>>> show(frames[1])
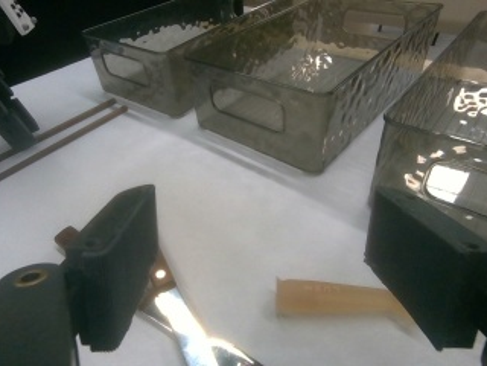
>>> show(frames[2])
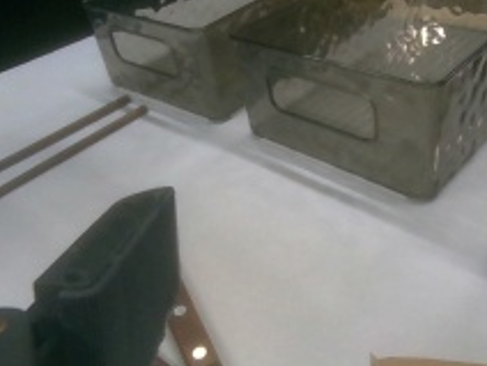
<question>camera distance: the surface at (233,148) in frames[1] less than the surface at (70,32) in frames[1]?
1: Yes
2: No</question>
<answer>1</answer>
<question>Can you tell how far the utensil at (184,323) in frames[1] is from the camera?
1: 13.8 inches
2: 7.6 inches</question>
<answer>2</answer>
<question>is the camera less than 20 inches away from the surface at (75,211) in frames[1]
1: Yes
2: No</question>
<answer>1</answer>
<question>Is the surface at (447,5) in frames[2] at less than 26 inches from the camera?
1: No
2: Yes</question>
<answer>2</answer>
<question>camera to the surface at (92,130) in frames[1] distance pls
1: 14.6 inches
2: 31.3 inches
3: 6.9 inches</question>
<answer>1</answer>
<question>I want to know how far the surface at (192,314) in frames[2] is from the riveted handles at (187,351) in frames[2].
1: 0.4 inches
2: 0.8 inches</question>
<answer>2</answer>
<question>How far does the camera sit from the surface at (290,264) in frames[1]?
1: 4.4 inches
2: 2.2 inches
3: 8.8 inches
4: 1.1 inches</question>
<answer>3</answer>
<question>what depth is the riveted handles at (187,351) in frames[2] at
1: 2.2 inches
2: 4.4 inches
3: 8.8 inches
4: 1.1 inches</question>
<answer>3</answer>
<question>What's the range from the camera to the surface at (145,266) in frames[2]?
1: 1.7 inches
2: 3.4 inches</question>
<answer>2</answer>
